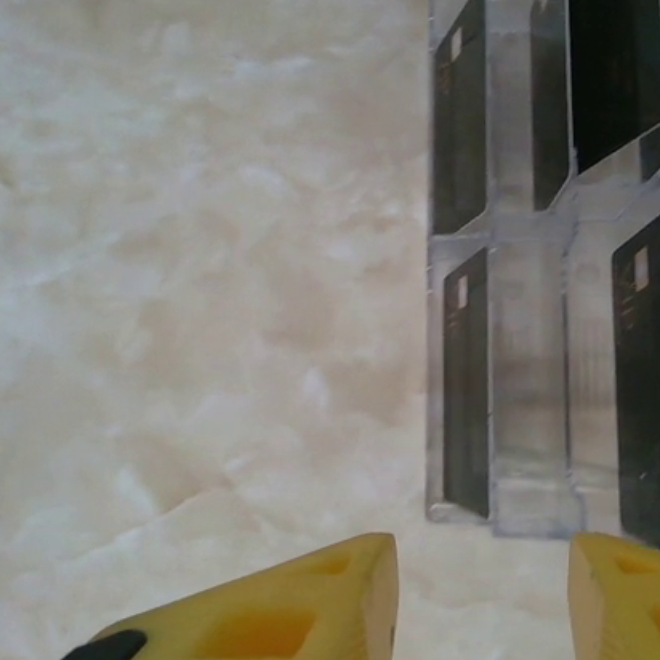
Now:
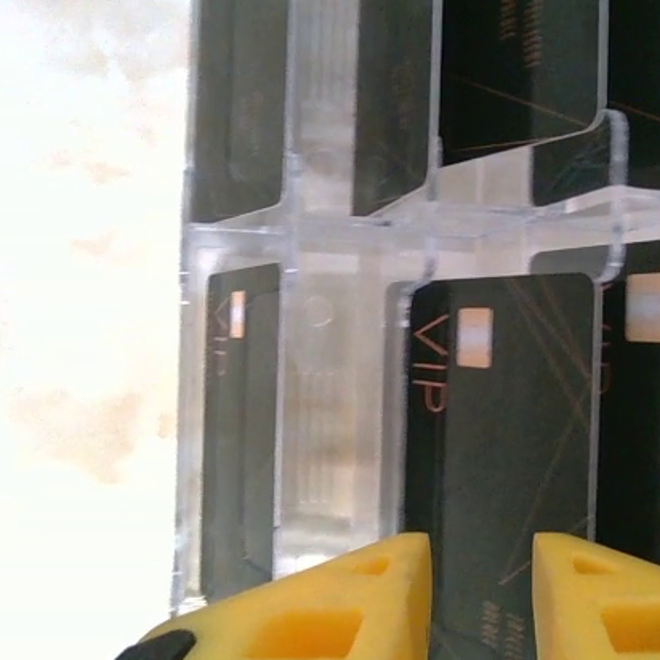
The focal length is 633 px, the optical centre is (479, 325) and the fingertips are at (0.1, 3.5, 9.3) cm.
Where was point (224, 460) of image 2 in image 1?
[457, 406]
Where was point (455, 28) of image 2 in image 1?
[586, 85]
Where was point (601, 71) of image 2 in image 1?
out of view
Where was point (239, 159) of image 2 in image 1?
[460, 198]
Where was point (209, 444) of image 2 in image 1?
[447, 395]
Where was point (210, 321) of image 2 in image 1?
[446, 306]
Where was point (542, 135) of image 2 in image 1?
[637, 134]
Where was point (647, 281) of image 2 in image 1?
out of view
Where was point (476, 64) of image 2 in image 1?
[599, 105]
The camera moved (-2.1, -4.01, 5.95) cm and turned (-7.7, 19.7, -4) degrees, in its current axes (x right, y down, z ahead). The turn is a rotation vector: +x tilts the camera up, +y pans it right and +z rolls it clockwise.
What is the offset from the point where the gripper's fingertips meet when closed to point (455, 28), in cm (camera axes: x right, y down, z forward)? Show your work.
Match in image 1: (586, 85)
Lens distortion: small
Corrected for the turn = (586, 85) rotated by (7.7, -19.7, 4) degrees = (387, -17)
Disparity in x = 387 - 455 = -68 px
Pixels from centre = 387 - 479 = -92 px
Depth = (focal length * move right - pixels from centre * move ahead) / disparity = (633 * (-2.1) - (-92) * 5.95) / (-68) = (-1329.3 - (-547.4)) / (-68) = -781.9 / (-68) = 11.5 cm
Right of the camera = (x - centre x) * depth / focal length = (455 - 479) * 11.5 / 633 = -0.4 cm
Down from the camera = (y - centre y) * depth / focal length = (28 - 325) * 11.5 / 633 = -5.4 cm
From the fingertips = (right, down, depth) - fingertips = (-0.4, -5.4, 11.5) - (0.1, 3.5, 9.3) = (-0.5, -8.9, 2.2) cm
Would the fingertips close on that exact spot? no
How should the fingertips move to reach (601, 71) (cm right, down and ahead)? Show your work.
Match in image 1: out of view, so can't triangulate
Depth by eye ~ 9.7 cm
Right of the camera = (x - centre x) * depth / focal length = (601 - 479) * 9.7 / 633 = 1.9 cm
Down from the camera = (y - centre y) * depth / focal length = (71 - 325) * 9.7 / 633 = -3.9 cm
From the fingertips = (right, down, depth) - fingertips = (1.9, -3.9, 9.7) - (0.1, 3.5, 9.3) = (1.8, -7.4, 0.4) cm
Would the fingertips close on that exact spot? no
